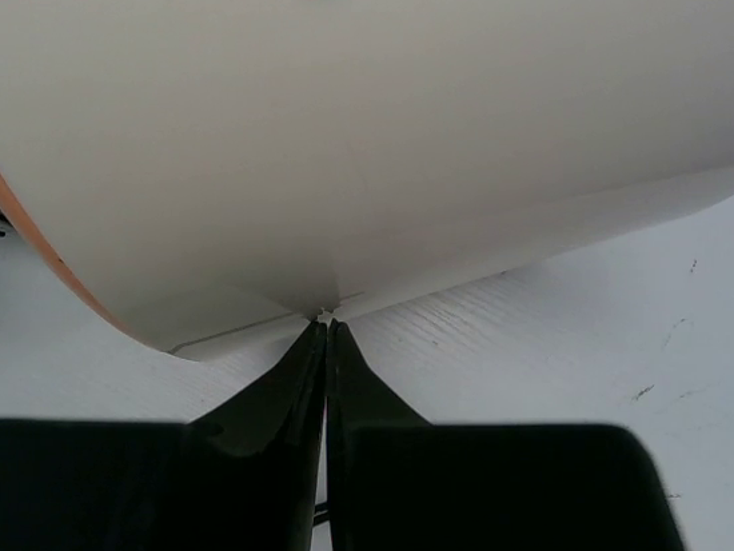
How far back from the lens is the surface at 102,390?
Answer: roughly 30.2 cm
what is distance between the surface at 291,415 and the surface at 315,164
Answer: roughly 4.2 cm
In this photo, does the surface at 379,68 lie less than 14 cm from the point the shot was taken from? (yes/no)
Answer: yes
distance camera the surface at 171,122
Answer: roughly 8.0 cm
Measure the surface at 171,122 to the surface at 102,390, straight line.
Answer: roughly 27.2 cm
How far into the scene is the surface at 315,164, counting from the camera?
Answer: roughly 9.0 cm
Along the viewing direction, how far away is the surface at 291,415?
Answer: roughly 8.3 cm
